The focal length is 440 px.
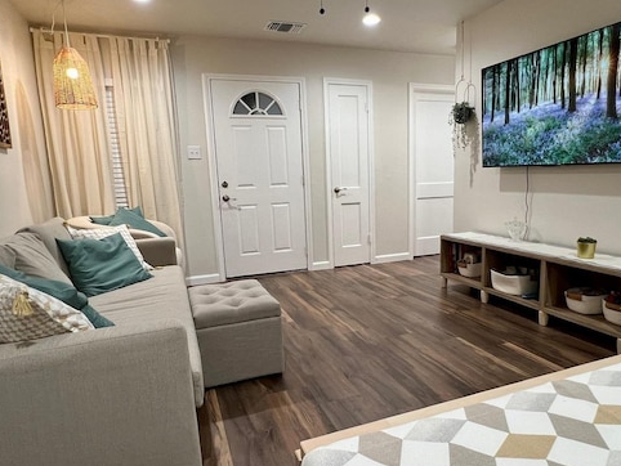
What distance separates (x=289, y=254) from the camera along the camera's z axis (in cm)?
499

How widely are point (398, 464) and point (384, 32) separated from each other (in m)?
4.34

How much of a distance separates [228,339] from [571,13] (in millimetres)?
3141

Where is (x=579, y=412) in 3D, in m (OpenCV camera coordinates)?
(0.65, 0.44, 1.00)

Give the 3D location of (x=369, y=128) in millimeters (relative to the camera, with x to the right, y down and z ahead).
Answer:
(692, -1216, 5073)

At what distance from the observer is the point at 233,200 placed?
15.6ft

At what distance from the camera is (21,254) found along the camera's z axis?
2.08m

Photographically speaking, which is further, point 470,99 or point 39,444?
point 470,99

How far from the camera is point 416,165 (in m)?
5.32

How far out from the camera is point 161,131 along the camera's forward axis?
437 centimetres

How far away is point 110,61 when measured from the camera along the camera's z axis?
13.8ft

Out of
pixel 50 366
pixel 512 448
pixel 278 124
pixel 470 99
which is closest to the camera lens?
pixel 512 448

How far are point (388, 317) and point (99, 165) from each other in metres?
2.99

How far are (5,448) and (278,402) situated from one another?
1.16 metres

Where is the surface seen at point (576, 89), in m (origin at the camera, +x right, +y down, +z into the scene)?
(1.77, -0.95, 2.80)

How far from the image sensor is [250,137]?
15.5ft

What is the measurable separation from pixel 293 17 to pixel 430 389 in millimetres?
3330

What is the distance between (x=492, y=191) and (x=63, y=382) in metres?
3.52

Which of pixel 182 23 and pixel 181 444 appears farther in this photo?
pixel 182 23

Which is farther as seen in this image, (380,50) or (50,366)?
(380,50)

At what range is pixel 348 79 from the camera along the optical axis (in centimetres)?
493

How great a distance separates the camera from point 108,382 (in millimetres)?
1299

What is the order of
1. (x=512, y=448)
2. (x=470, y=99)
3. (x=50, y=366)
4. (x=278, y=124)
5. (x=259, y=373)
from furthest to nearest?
(x=278, y=124) → (x=470, y=99) → (x=259, y=373) → (x=50, y=366) → (x=512, y=448)
